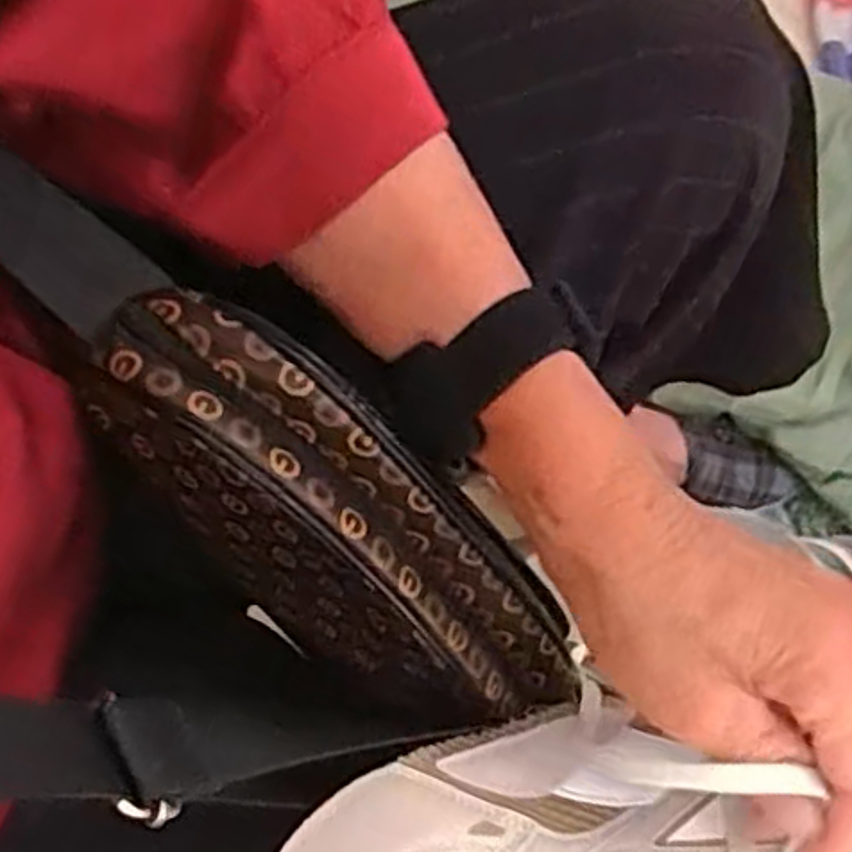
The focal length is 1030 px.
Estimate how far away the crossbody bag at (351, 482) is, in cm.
37.0
